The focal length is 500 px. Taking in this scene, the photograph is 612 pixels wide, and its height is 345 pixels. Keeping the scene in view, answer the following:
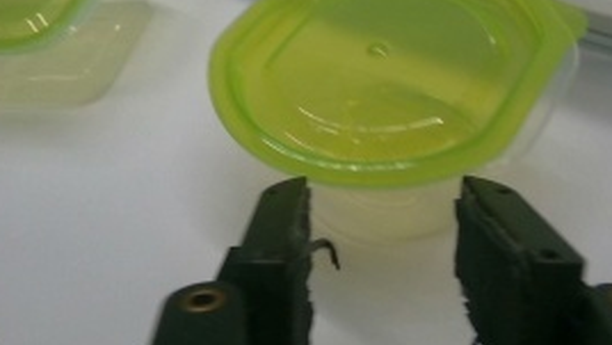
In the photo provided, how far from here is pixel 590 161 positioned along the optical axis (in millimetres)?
180

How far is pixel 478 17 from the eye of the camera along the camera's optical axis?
161 mm

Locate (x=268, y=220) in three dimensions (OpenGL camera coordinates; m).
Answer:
(-0.006, -0.009, -0.089)

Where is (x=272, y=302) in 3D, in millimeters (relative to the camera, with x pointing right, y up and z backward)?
(-5, -20, -76)

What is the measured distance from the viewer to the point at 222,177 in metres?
0.219

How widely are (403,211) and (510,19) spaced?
0.251 ft

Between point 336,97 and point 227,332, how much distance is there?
0.106m

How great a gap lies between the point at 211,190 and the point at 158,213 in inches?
0.96

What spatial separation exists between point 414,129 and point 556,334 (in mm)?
83

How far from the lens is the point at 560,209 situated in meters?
0.172

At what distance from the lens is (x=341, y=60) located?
166 mm

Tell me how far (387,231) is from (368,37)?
2.76 inches

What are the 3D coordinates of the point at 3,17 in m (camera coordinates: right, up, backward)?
(-0.142, 0.073, -0.246)

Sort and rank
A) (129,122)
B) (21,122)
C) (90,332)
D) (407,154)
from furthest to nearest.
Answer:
(21,122)
(129,122)
(90,332)
(407,154)

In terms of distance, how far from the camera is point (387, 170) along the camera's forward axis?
134mm

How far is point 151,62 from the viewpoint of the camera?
276 mm

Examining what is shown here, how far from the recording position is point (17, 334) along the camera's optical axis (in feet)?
0.654

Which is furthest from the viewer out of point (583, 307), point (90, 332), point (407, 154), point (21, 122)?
point (21, 122)

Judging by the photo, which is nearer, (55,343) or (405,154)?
(405,154)

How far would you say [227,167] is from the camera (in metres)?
0.222

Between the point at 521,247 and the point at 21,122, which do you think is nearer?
the point at 521,247

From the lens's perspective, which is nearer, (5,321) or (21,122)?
(5,321)
